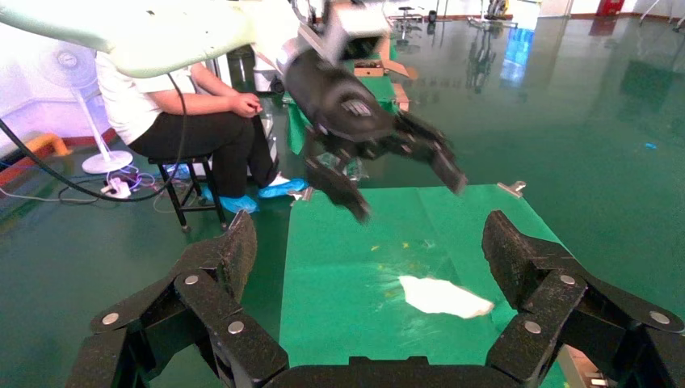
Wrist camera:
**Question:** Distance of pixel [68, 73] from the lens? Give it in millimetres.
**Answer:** 2234

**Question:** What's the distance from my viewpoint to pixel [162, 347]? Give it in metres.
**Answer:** 0.094

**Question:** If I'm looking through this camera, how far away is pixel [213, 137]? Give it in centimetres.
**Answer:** 157.1

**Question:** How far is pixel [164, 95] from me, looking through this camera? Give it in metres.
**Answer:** 1.439

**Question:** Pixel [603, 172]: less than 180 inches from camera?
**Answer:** yep

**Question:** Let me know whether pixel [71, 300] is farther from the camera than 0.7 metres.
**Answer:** yep

